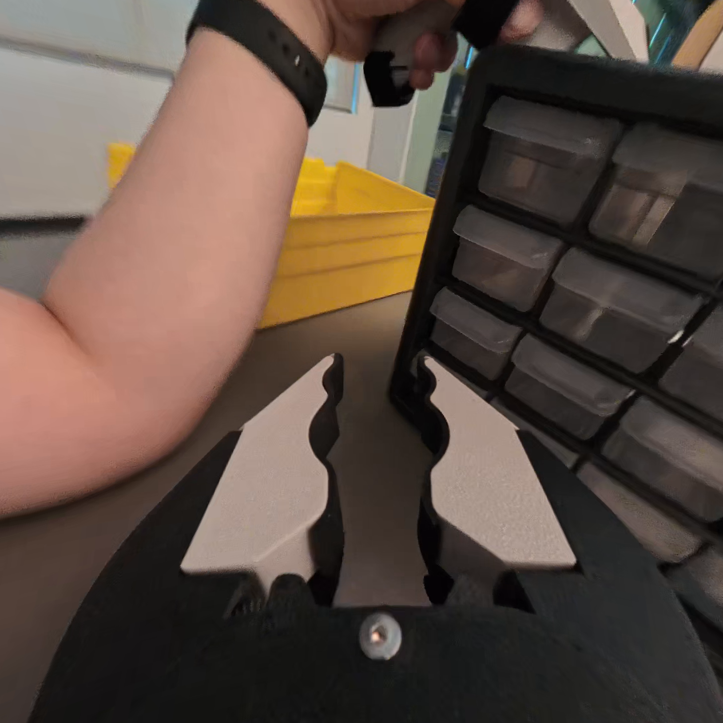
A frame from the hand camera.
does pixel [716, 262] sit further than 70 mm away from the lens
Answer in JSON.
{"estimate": true}

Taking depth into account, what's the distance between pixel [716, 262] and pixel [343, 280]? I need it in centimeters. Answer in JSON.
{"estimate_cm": 29.2}

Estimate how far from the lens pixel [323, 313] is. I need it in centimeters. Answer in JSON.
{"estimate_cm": 38.6}

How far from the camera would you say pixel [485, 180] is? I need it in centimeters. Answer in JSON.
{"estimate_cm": 18.4}

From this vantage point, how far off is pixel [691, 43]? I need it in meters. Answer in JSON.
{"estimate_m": 0.357}

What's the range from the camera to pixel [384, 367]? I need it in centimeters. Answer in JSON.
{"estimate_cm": 32.5}

